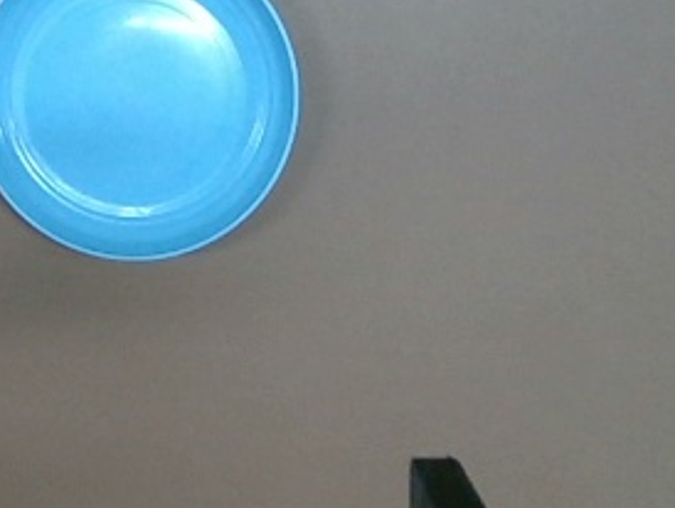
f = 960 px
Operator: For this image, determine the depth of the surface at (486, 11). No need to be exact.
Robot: roughly 60 centimetres
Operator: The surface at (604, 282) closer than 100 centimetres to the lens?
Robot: yes
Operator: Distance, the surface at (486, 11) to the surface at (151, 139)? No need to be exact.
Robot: roughly 22 centimetres
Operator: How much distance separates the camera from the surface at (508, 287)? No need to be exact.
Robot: roughly 65 centimetres
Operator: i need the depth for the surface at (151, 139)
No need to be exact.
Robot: roughly 57 centimetres
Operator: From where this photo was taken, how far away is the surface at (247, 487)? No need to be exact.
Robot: roughly 65 centimetres
